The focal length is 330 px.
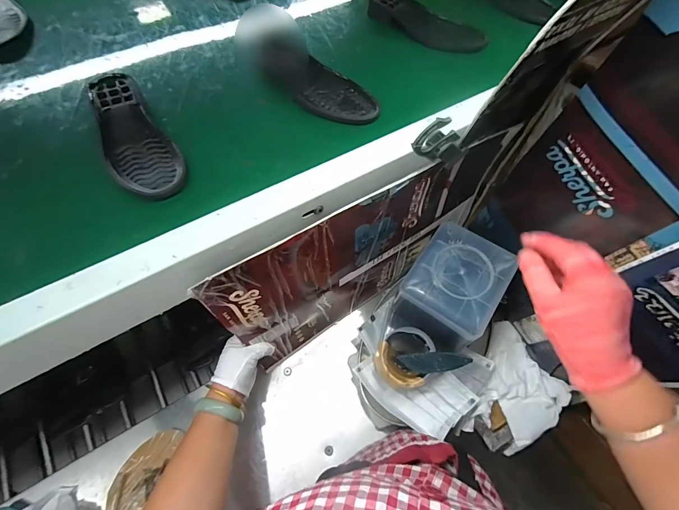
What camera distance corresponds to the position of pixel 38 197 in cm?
39.9

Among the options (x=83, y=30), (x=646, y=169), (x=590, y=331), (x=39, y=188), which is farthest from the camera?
(x=83, y=30)

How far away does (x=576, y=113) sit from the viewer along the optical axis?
365mm

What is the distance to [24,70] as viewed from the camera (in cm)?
49.7

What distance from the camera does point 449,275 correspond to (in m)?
0.487

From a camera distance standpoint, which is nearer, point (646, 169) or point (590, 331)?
point (590, 331)

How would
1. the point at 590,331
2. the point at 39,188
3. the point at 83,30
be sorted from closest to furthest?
the point at 590,331 → the point at 39,188 → the point at 83,30

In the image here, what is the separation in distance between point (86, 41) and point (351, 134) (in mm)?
461

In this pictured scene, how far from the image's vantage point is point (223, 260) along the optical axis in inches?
14.55

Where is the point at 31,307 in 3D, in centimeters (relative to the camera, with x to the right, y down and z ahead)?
(-28.2, 4.8, 30.2)

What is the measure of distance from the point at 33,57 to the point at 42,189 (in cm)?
26.9

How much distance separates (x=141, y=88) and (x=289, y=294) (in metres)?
0.354

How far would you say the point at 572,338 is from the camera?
0.282m

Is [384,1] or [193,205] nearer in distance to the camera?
[193,205]

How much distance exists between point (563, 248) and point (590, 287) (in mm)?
39

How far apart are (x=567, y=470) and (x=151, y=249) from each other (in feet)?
4.334

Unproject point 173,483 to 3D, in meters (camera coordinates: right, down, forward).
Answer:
(-0.196, 0.270, 0.390)

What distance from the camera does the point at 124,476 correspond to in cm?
51.6

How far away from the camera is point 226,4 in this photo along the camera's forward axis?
1.904 feet

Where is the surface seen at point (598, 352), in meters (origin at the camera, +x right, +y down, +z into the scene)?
(0.214, 0.080, 0.272)

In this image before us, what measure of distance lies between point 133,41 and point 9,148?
0.828 ft

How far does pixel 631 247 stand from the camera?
35.5 cm

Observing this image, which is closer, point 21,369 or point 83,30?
point 21,369
